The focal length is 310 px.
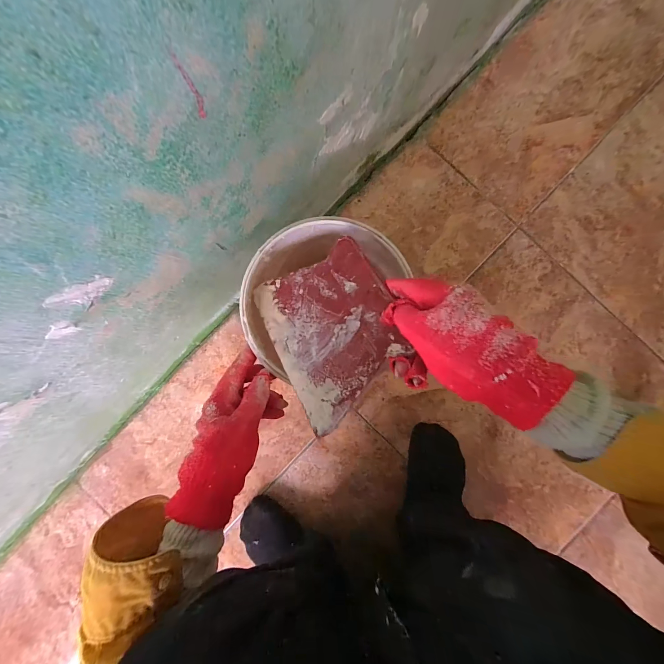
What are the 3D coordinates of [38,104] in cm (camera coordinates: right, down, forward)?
(-12.6, -9.8, 13.4)

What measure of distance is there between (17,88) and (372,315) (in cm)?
23.8

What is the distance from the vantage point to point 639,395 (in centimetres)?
49.6

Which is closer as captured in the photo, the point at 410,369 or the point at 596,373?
the point at 410,369

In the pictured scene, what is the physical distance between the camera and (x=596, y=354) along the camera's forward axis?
1.652ft

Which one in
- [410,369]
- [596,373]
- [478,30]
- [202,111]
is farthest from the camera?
[596,373]

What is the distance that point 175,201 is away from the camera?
234 millimetres

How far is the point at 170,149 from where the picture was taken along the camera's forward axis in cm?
19.9

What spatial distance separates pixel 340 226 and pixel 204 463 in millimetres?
268

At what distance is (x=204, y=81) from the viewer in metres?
0.183

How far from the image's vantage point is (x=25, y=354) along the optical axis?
23.3 centimetres

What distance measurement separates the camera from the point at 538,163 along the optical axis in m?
0.518

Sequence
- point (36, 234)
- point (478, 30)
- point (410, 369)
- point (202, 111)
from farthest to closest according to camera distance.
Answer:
point (478, 30), point (410, 369), point (202, 111), point (36, 234)

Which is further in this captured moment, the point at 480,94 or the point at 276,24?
the point at 480,94

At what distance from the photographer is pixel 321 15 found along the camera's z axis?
0.215 m

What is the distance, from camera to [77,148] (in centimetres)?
15.8

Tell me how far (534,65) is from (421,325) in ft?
1.947

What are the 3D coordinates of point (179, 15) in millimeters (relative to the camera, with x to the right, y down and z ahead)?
(-73, -151, 149)

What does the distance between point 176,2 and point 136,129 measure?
6.2 centimetres

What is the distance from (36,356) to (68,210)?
0.134 m

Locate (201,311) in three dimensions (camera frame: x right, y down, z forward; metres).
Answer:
(-0.175, -0.028, 0.417)

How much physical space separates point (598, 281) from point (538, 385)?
44.9 centimetres

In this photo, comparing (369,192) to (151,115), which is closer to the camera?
(151,115)
